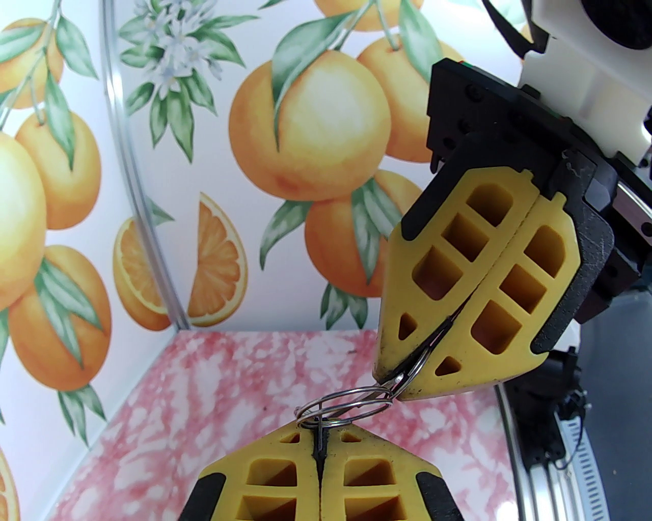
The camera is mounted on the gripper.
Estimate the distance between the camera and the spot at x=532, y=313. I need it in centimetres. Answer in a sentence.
The spot at x=532, y=313 sits 6.9 centimetres from the camera.
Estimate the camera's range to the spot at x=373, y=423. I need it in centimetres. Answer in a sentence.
Seen from the camera, the spot at x=373, y=423 lies at a depth of 48.5 centimetres.
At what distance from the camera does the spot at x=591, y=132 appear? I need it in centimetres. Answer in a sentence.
From the look of it, the spot at x=591, y=132 is 7.4 centimetres from the camera.
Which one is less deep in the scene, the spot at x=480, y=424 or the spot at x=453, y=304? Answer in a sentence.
Between the spot at x=480, y=424 and the spot at x=453, y=304, the lens is nearest to the spot at x=453, y=304.
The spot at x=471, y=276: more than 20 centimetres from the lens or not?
no
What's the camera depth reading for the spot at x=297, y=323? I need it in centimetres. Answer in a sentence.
The spot at x=297, y=323 has a depth from the camera of 79.4 centimetres.
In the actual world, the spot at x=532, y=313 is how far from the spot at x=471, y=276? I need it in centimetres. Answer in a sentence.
Measured in 3D, the distance from the spot at x=532, y=313 to the spot at x=471, y=276 is 1.8 centimetres.
